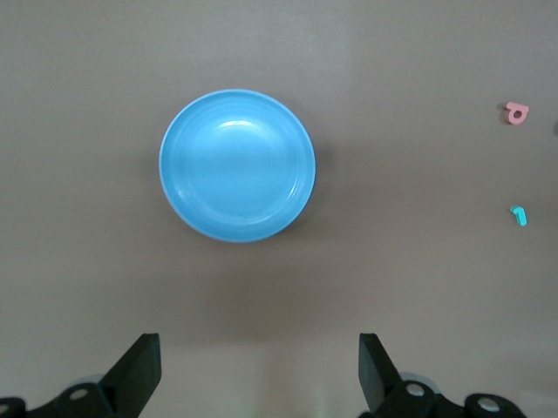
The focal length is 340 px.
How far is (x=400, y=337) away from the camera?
559 mm

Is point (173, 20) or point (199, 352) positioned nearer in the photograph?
point (173, 20)

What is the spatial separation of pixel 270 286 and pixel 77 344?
324 millimetres

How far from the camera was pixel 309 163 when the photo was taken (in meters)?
0.436

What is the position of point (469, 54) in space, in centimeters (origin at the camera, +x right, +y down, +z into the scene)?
(23.7, -20.0, 42.3)

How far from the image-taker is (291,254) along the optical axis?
1.642ft

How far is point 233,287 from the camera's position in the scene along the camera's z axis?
1.685 feet

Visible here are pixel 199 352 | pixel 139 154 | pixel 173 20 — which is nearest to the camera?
pixel 173 20

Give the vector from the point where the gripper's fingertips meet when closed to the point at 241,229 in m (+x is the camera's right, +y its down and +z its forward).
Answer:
(-0.044, -0.039, 0.302)

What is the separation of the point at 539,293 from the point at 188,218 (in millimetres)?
567

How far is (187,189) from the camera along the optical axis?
450 millimetres

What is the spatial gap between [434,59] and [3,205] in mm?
601

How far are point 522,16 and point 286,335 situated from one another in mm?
543

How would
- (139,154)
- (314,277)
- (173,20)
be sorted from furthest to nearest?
1. (314,277)
2. (139,154)
3. (173,20)

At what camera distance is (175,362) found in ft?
1.817

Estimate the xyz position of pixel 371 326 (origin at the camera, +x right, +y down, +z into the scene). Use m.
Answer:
(0.147, 0.185, 0.549)

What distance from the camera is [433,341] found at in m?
0.567

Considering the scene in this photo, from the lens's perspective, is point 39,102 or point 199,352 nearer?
point 39,102

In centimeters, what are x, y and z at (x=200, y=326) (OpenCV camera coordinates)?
(-12.9, 17.9, 53.3)

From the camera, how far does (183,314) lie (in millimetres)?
525

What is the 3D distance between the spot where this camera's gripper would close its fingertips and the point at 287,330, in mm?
401

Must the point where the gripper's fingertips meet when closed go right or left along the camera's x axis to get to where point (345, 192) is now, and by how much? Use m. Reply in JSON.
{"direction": "right", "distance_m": 0.100}

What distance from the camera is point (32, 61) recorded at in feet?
1.316

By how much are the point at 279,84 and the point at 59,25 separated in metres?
0.264

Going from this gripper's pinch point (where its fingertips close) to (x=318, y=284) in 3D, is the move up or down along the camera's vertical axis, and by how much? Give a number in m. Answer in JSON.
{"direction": "down", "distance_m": 0.048}

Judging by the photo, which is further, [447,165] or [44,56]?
[447,165]

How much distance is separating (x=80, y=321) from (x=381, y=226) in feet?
1.581
